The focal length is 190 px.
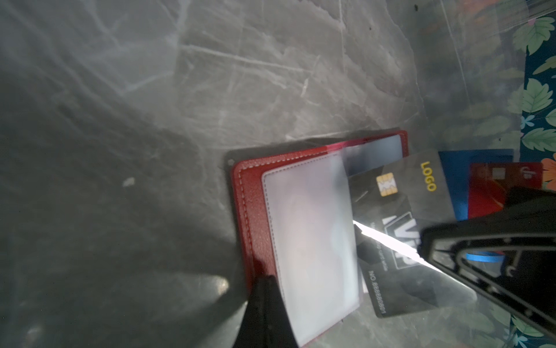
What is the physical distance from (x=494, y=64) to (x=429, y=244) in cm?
41.5

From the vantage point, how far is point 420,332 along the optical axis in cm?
20.2

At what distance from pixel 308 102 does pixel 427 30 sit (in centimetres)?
18.3

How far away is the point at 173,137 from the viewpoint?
7.7 centimetres

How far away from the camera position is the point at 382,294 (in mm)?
123

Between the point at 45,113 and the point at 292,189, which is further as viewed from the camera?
the point at 292,189

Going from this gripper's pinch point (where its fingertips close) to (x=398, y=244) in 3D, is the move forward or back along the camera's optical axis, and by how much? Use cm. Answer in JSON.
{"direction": "forward", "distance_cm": 2.3}

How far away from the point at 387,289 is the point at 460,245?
0.047 meters

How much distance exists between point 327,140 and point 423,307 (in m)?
0.112

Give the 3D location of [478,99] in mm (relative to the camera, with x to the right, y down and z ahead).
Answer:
(309, -104, 285)

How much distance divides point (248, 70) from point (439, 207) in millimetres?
128

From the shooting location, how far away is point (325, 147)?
11.3 cm

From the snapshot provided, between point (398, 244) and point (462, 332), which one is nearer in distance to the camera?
point (398, 244)

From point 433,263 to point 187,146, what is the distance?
0.144m

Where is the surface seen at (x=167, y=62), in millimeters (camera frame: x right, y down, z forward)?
(-39, -41, 75)

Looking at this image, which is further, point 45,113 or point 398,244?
point 398,244

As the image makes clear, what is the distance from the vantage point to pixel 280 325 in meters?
0.065

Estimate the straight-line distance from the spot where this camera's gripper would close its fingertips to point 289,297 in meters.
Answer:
0.018

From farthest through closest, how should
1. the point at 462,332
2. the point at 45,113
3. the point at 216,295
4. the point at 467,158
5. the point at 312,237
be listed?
the point at 462,332, the point at 467,158, the point at 312,237, the point at 216,295, the point at 45,113

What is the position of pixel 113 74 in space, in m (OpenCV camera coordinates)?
(-0.053, -0.033, 0.067)

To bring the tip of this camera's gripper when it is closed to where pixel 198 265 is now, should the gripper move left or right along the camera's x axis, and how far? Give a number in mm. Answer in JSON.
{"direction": "left", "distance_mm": 29}

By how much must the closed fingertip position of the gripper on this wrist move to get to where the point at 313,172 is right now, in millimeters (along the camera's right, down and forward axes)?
(26, -52, 15)

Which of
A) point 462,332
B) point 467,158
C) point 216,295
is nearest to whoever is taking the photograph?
point 216,295

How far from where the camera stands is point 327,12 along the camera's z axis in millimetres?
119

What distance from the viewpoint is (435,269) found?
11.3 centimetres

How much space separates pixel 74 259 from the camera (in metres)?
0.062

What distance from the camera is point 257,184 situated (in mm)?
94
